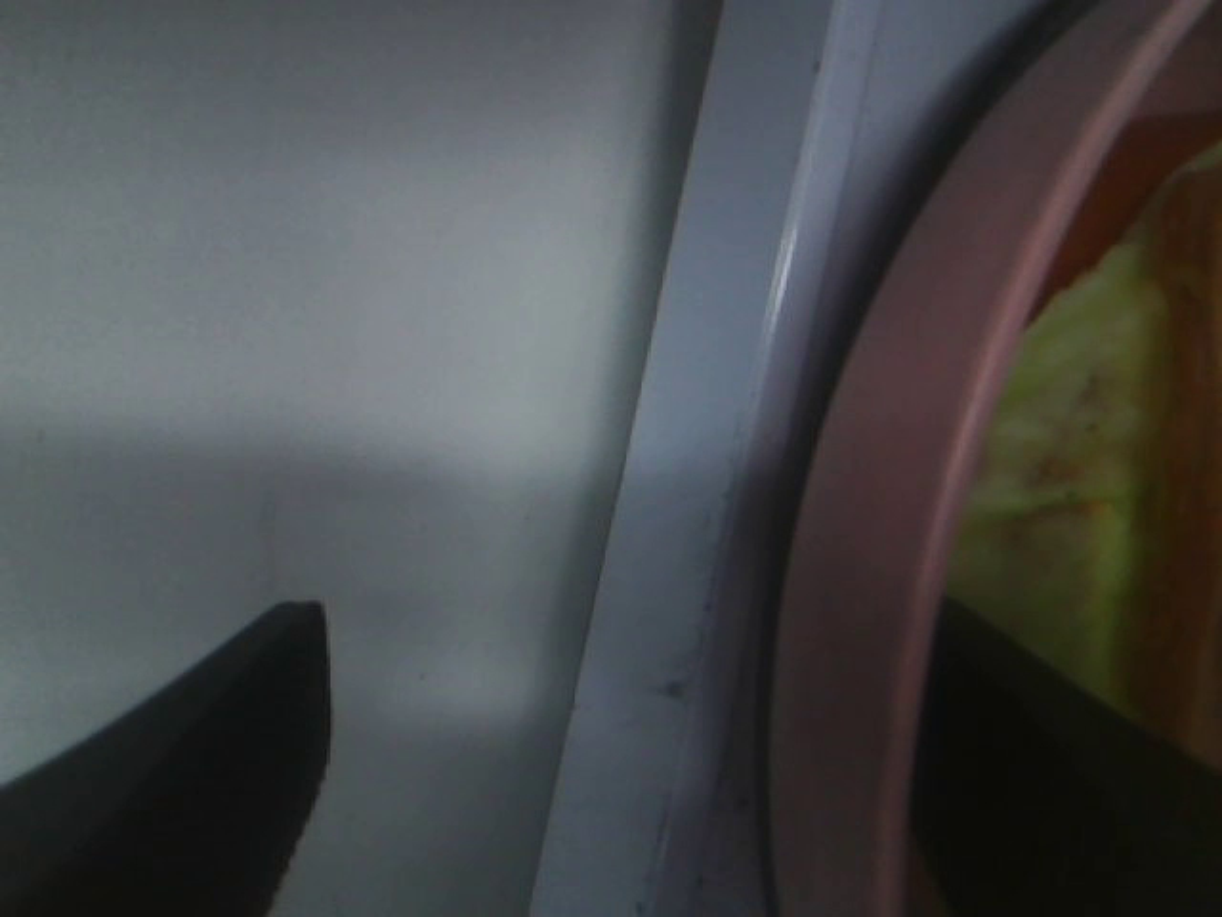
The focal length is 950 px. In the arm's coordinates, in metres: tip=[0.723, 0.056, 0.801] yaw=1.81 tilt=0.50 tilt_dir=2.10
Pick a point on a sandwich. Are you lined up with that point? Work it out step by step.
Sandwich: pixel (1108, 461)
Spot straight below the gripper: (470, 545)
Offset right in the picture: about 0.052 m
Offset up in the picture: about 0.027 m
Picture right, in the arm's axes = (cos(yaw), sin(yaw)) = (cos(1.81), sin(1.81)) = (-0.237, 0.972)
Picture up, in the arm's axes = (-sin(yaw), cos(yaw)) = (-0.972, -0.237)
Move = offset right * picture right + offset up * picture up = 0.052 * (-0.237, 0.972) + 0.027 * (-0.972, -0.237) = (-0.039, 0.044) m
New position = tip + move = (0.723, 0.056) + (-0.039, 0.044) = (0.684, 0.100) m
Distance to move = sqrt((-0.039)^2 + 0.044^2) = 0.059 m
Lined up (within 0.02 m)? 0.059 >= 0.02, so no
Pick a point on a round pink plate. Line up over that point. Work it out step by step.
Round pink plate: pixel (869, 575)
Spot straight below the gripper: (470, 545)
Offset right in the picture: about 0.011 m
Offset up in the picture: about 0.022 m (measured parallel to the ground, though from here the point appears below the landing spot)
Picture right, in the arm's axes = (cos(yaw), sin(yaw)) = (cos(1.81), sin(1.81)) = (-0.237, 0.972)
Picture up, in the arm's axes = (-sin(yaw), cos(yaw)) = (-0.972, -0.237)
Move = offset right * picture right + offset up * picture up = 0.011 * (-0.237, 0.972) + 0.022 * (-0.972, -0.237) = (-0.024, 0.005) m
New position = tip + move = (0.723, 0.056) + (-0.024, 0.005) = (0.699, 0.061) m
Distance to move = sqrt((-0.024)^2 + 0.005^2) = 0.025 m
Lined up already (within 0.02 m)? 0.025 >= 0.02, so no
